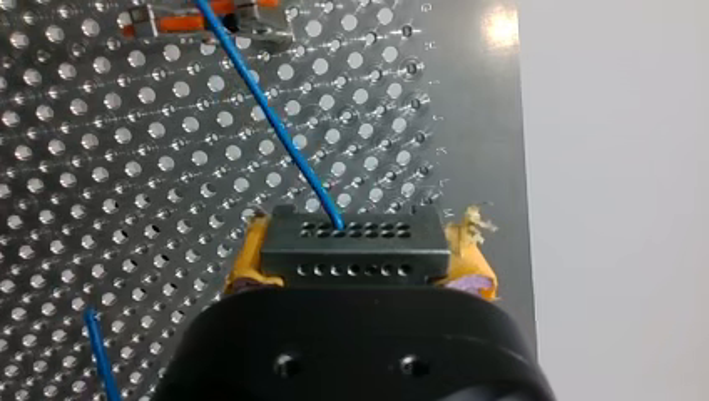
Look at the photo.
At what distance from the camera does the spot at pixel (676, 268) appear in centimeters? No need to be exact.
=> 35 centimetres
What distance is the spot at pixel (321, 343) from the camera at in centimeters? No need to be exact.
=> 8 centimetres
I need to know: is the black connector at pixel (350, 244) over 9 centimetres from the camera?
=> yes
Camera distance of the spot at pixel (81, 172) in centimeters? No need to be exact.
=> 30 centimetres
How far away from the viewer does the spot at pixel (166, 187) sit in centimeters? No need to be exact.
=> 31 centimetres
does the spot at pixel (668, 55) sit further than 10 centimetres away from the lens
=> yes
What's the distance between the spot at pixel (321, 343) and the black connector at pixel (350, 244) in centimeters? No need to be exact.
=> 4 centimetres
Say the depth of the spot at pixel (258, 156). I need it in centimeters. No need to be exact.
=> 30 centimetres
